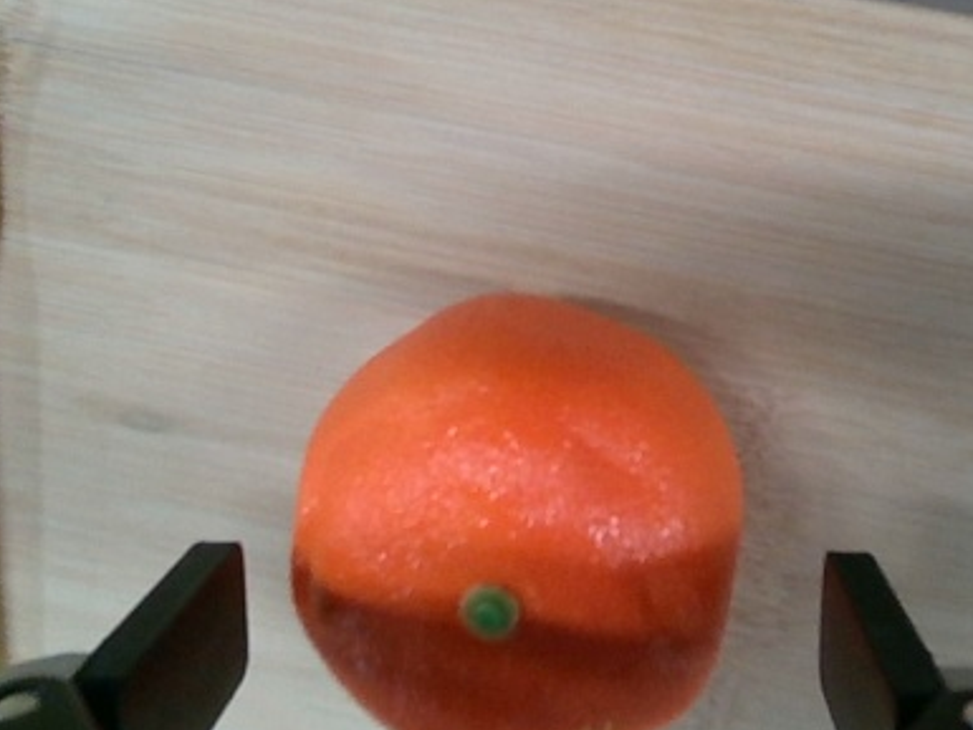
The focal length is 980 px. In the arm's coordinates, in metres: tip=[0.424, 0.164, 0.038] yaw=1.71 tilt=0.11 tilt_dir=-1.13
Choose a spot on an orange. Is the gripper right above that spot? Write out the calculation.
Orange: pixel (519, 541)
Going straight down, the gripper lands at: (535, 605)
Gap right in the image ≈ 0.002 m
Gap up in the image ≈ 0.023 m
Image right, in the arm's axes = (cos(yaw), sin(yaw)) = (cos(1.71), sin(1.71)) = (-0.139, 0.990)
Image up, in the arm's axes = (-sin(yaw), cos(yaw)) = (-0.990, -0.139)
Move = gap right × image right + gap up × image up = 0.002 × (-0.139, 0.990) + 0.023 × (-0.990, -0.139) = (-0.023, -0.001) m
Target = tip + move = (0.424, 0.164) + (-0.023, -0.001) = (0.401, 0.163) m
Length of the move = √((-0.023)² + (-0.001)²) = 0.023 m
Lined up (within 0.02 m)? 0.023 ≥ 0.02, so no
